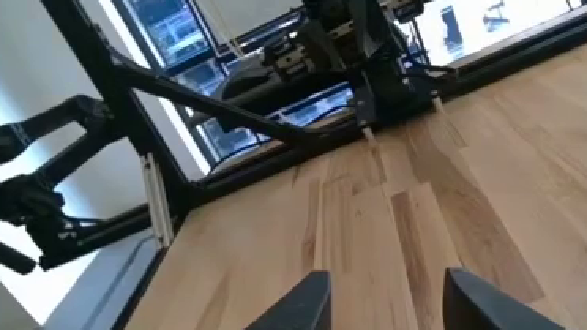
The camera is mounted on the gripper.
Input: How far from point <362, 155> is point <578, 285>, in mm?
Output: 403 mm.
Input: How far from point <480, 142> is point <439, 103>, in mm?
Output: 175 mm.
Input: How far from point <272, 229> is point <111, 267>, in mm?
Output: 3137 mm.
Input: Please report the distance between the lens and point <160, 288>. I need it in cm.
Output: 61.6 cm.
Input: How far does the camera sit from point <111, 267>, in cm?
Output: 345.9 cm.
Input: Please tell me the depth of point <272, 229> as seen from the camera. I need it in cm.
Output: 61.5 cm.
